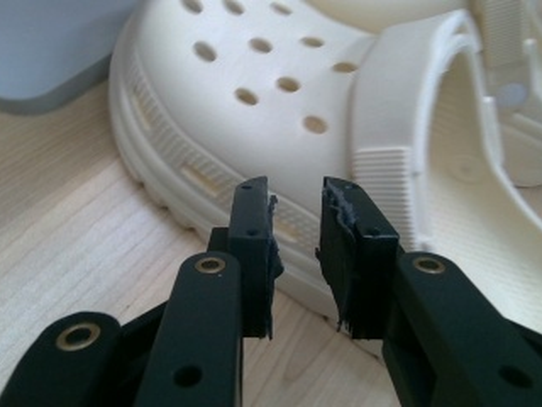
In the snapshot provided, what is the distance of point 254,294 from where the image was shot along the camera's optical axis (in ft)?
0.260

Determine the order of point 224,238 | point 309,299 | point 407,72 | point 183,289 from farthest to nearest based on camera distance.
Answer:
point 309,299, point 407,72, point 224,238, point 183,289

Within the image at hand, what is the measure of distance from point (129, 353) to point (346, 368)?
13.3 cm

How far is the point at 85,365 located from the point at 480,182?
17.5cm

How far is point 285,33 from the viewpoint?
150mm

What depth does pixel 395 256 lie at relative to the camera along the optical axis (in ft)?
0.254

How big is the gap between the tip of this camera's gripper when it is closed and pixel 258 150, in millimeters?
35

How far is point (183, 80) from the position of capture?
0.136m

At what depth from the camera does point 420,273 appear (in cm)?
7.1

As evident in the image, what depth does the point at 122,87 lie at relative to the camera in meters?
0.154

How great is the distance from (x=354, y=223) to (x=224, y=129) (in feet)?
0.231

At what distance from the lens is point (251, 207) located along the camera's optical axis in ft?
0.293

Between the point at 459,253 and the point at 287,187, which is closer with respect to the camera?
the point at 287,187

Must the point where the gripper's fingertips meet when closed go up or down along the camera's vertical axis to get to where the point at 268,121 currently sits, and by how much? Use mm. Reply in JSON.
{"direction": "up", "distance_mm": 37}

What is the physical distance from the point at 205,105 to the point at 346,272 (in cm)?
8.4

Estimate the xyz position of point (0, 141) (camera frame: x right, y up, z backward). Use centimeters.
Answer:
(-12.2, 2.8, -16.1)

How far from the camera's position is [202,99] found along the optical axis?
13.5 centimetres

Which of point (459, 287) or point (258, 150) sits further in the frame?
point (258, 150)

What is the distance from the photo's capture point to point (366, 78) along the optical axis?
124 millimetres

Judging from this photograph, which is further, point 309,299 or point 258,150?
point 309,299

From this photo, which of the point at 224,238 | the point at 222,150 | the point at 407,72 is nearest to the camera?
the point at 224,238

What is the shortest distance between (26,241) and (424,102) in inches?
6.25

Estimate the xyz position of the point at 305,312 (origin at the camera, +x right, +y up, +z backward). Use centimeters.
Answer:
(1.6, -5.2, -17.5)

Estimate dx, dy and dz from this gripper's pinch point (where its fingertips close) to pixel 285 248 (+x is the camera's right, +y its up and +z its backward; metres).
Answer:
(0.000, -0.011, -0.036)

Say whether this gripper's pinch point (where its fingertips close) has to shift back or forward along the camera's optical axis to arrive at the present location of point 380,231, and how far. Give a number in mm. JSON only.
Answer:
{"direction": "back", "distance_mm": 36}

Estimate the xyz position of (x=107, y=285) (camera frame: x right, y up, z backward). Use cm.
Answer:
(-6.9, -3.5, -15.2)

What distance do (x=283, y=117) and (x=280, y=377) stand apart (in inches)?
4.33
